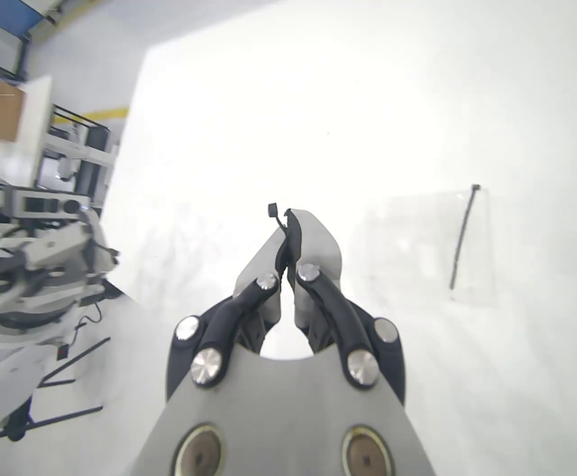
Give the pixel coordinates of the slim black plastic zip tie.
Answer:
(272, 210)

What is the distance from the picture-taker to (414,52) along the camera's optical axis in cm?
23.0

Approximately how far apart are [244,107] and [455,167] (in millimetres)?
313

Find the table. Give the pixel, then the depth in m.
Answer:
(315, 112), 0.281 m

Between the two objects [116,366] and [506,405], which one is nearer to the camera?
[506,405]

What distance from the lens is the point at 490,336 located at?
0.183 metres

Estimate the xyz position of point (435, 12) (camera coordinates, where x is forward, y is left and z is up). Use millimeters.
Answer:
(223, -157, 239)

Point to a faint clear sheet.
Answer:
(406, 253)

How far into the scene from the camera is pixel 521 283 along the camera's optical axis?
17.9 cm

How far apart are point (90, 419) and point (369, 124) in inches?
114.09

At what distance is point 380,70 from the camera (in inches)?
9.69

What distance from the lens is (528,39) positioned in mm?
186

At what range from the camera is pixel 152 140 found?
0.459 meters

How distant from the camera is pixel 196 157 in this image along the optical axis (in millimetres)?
382

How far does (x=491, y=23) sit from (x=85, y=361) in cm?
294.4

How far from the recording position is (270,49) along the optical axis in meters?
0.327

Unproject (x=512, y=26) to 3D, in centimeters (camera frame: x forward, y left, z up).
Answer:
(19.2, -21.1, 19.5)

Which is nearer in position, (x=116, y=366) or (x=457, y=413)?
(x=457, y=413)

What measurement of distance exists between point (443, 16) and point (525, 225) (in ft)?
0.767

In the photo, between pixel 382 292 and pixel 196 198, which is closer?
pixel 382 292
